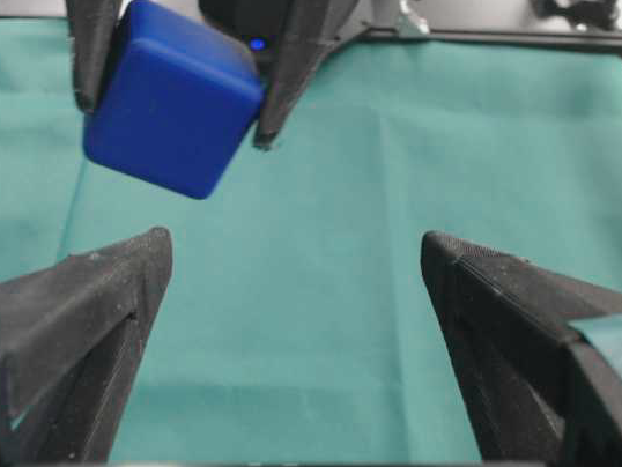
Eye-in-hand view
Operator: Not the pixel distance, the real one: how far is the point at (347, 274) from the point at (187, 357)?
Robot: 5.0 inches
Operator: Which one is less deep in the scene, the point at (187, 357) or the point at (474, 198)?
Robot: the point at (187, 357)
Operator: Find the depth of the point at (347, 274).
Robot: 20.8 inches
